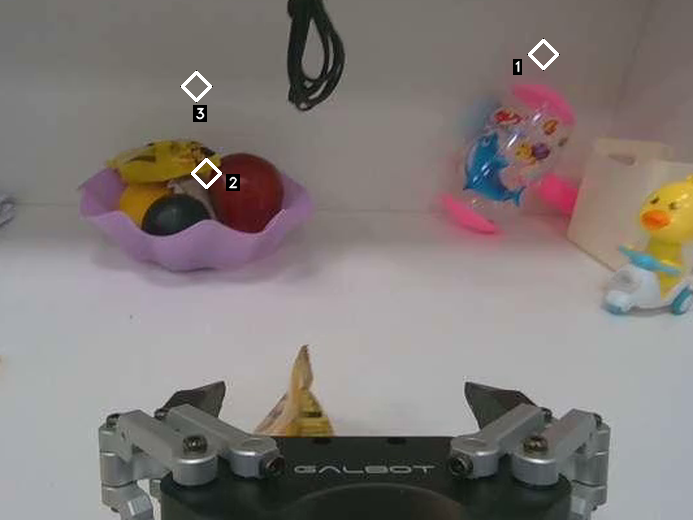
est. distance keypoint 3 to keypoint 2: 123 mm
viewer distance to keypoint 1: 602 mm
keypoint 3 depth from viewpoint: 536 mm
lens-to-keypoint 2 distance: 474 mm
